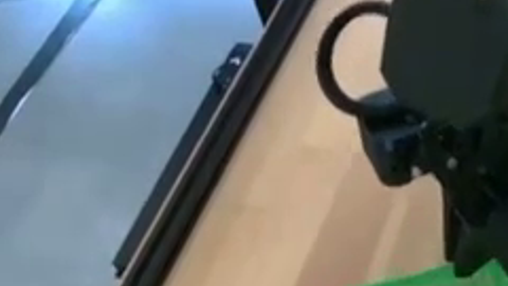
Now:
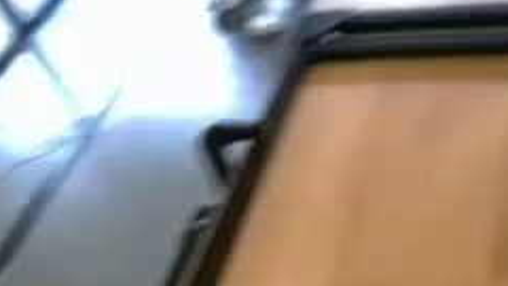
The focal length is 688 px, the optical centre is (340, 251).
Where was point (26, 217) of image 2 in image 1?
[56, 37]
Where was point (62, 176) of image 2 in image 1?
out of view
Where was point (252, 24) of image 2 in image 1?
out of view
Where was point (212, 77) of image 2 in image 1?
out of view
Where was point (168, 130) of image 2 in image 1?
out of view
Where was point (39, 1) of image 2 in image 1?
out of view
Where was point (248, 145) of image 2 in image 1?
out of view
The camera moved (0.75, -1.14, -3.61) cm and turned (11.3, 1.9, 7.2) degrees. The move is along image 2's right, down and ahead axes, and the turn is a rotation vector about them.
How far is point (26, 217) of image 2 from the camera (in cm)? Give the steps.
Same point in image 1: (56, 37)
Lens distortion: small
Without the rotation = (56, 37) rotated by (-11.3, -1.9, -7.2) degrees = (24, 214)
Disparity in y = 214 - 217 = -3 px, too small to triangulate
Estimated depth ~ 242.2 cm
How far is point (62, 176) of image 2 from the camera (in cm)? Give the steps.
Same point in image 1: out of view, so can't triangulate
Estimated depth ~ 253.7 cm
